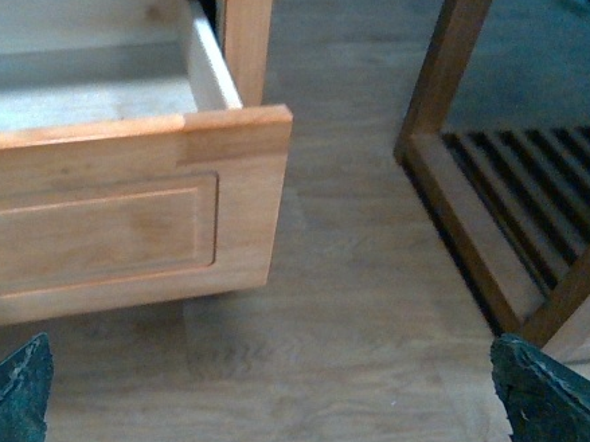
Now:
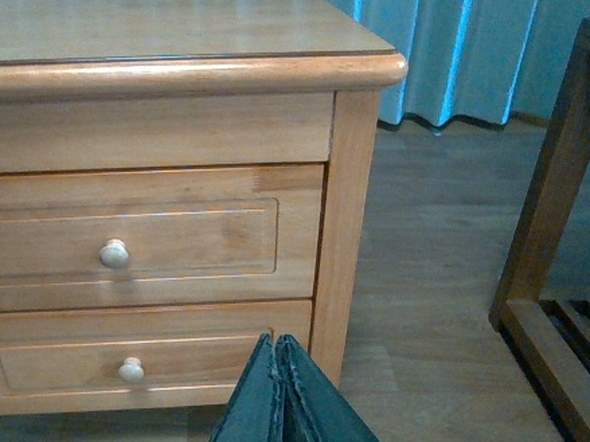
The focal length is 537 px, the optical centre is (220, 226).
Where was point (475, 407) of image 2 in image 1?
[377, 239]
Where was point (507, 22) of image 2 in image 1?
out of view
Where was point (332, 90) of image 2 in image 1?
out of view
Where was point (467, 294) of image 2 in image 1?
[373, 133]
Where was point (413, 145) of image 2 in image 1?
out of view
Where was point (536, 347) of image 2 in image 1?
[435, 178]
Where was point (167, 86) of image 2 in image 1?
out of view
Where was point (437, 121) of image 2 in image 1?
out of view
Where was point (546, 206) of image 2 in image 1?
[453, 35]
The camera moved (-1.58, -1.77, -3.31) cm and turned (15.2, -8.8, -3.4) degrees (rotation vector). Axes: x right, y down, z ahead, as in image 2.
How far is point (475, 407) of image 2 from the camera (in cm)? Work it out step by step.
Match in image 1: (377, 239)
Lens distortion: small
With the camera's turn undone = (377, 239) rotated by (-15.2, 8.8, 3.4) degrees = (476, 405)
Disparity in y = 405 − 407 = -2 px, too small to triangulate
Estimated depth ≈ 73.5 cm
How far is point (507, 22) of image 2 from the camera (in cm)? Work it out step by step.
Match in image 1: out of view, so can't triangulate
Estimated depth ≈ 144.8 cm
